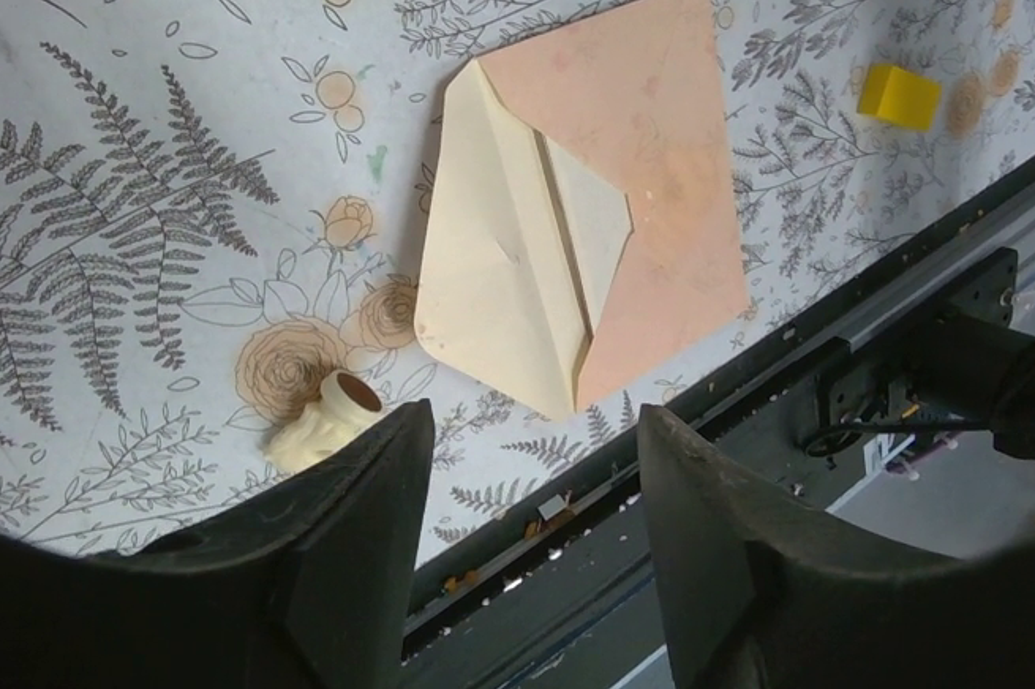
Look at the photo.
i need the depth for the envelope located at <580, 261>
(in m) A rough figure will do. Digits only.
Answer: 0.29
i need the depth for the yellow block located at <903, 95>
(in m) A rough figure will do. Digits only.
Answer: 0.35
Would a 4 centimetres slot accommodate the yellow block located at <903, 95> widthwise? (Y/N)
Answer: Y.
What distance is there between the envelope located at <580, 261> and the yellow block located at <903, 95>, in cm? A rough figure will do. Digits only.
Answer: 21
